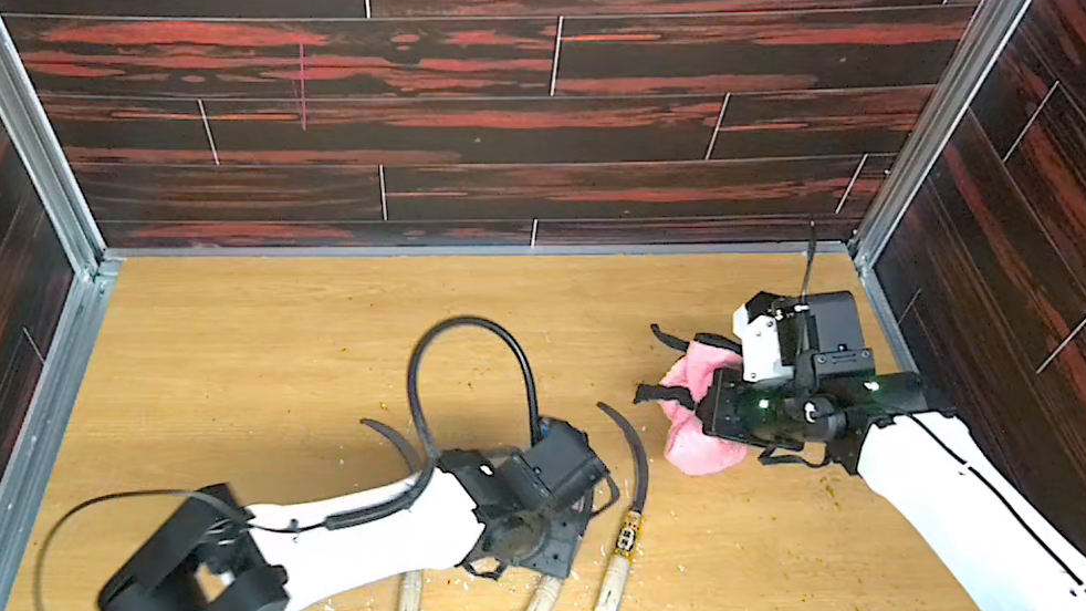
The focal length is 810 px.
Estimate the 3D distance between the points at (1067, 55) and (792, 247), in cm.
44.1
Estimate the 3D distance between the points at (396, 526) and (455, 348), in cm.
58.0
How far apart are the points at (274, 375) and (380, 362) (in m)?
0.14
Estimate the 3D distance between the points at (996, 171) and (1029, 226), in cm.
9.0
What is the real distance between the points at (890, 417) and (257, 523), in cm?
44.3
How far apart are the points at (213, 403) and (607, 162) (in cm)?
62.4
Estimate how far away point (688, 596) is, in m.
0.90
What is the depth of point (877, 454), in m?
0.57
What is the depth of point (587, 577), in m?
0.91
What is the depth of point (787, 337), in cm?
68.7
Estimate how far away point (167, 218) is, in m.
1.21
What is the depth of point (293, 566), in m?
0.48
